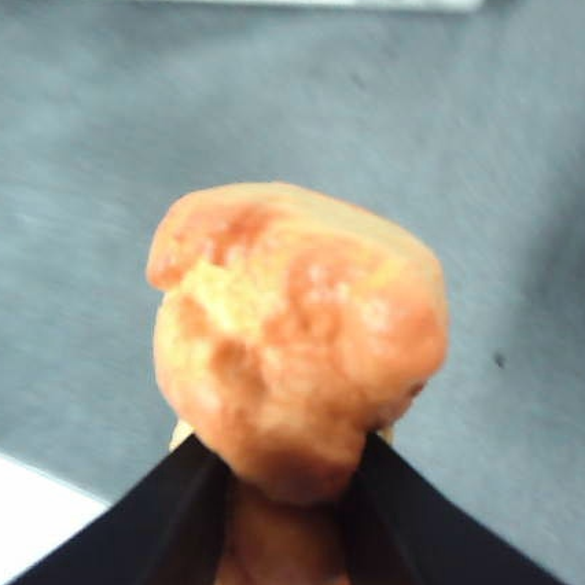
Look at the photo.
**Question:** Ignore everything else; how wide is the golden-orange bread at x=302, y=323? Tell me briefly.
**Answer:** Close to 50 millimeters.

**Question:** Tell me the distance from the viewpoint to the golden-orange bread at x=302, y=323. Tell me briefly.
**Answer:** That's 90 millimeters.

